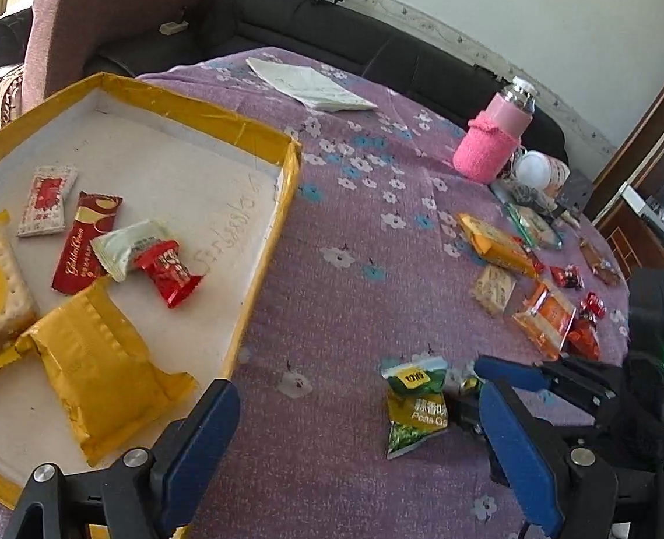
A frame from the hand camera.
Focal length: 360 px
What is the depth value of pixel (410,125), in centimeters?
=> The camera is 61.0 centimeters from pixel (410,125).
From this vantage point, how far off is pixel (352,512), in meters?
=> Roughly 0.152 meters from the viewpoint.
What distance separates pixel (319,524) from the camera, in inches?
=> 5.6 inches.
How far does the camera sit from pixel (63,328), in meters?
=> Approximately 0.125 meters.
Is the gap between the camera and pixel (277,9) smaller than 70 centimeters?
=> no
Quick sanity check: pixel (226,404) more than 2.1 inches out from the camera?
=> yes
